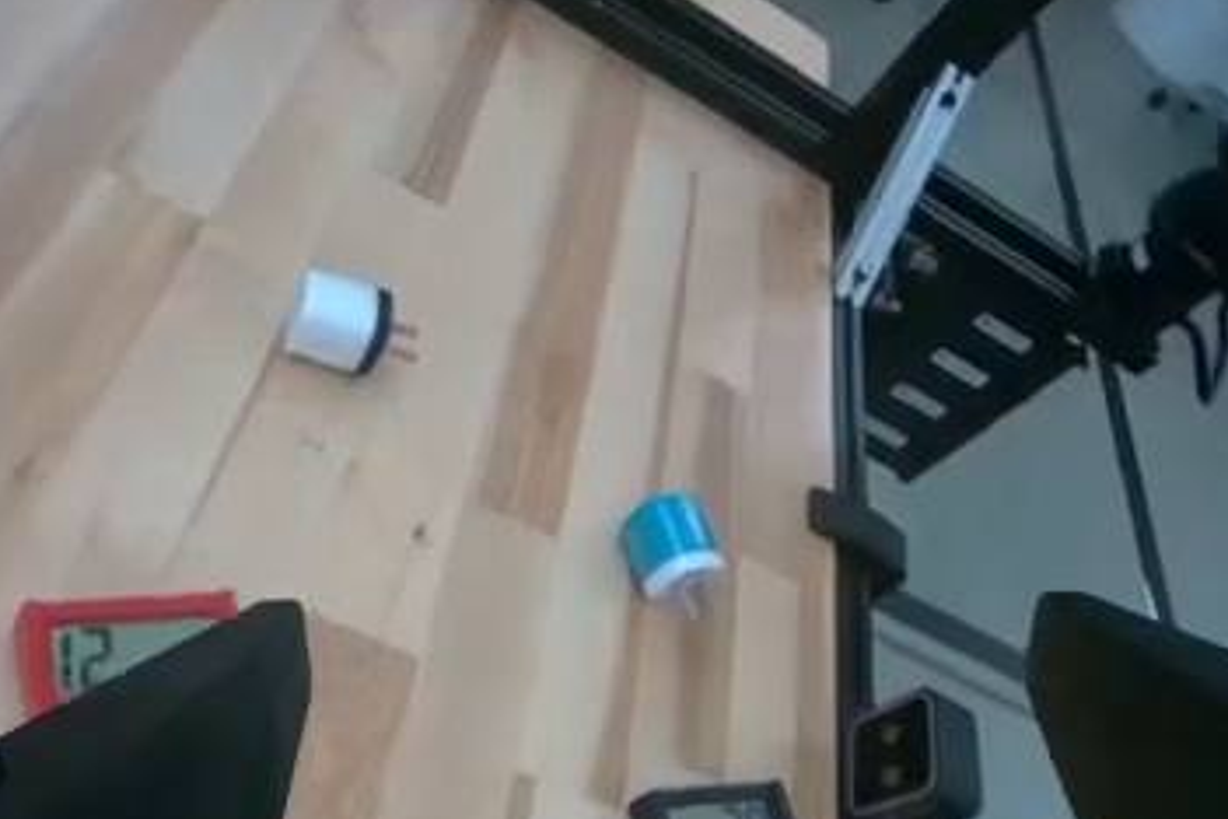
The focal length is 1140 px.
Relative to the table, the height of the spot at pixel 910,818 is 3.3 centimetres.
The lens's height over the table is 34.4 centimetres.
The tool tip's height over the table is 26.3 centimetres.
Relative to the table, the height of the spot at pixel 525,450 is 0.0 centimetres.
